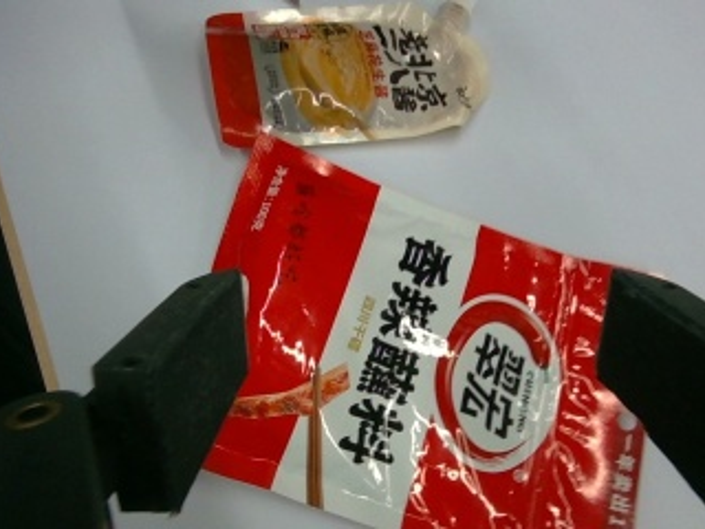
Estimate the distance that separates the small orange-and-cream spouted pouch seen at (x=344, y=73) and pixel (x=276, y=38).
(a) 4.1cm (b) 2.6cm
a
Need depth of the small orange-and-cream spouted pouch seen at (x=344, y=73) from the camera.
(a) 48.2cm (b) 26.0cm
b
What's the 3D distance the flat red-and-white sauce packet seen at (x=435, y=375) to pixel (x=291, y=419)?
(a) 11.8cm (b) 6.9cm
b
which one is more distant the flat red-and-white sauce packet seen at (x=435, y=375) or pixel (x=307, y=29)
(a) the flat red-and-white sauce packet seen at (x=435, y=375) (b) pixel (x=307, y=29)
b
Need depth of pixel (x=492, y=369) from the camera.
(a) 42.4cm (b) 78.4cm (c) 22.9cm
c
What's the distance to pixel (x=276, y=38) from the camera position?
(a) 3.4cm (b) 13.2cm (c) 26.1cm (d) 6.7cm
c
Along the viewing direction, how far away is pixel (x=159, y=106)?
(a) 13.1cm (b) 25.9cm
b
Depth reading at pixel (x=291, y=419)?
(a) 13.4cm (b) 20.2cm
b
